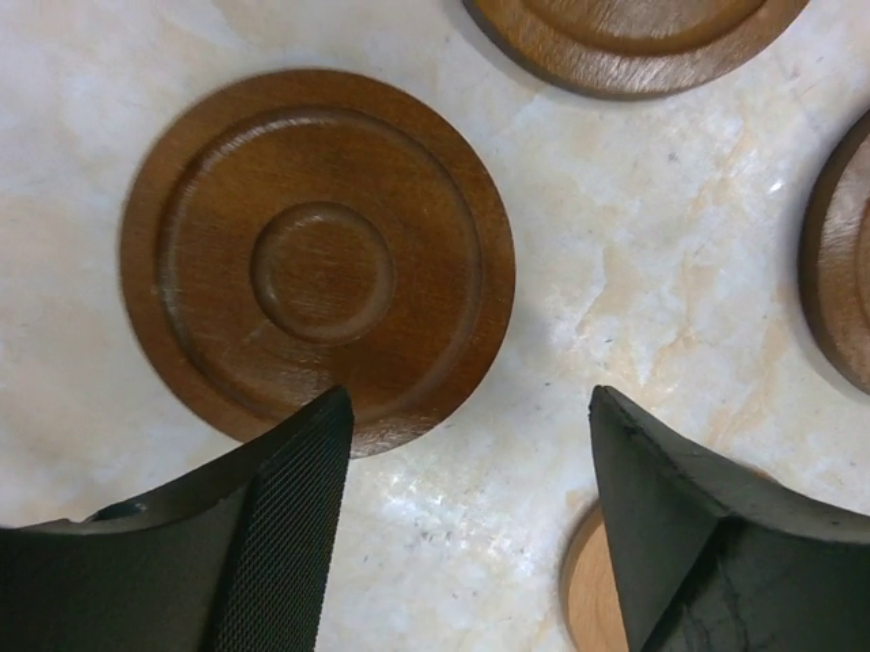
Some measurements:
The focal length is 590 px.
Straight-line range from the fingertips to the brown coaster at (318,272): 58 mm.
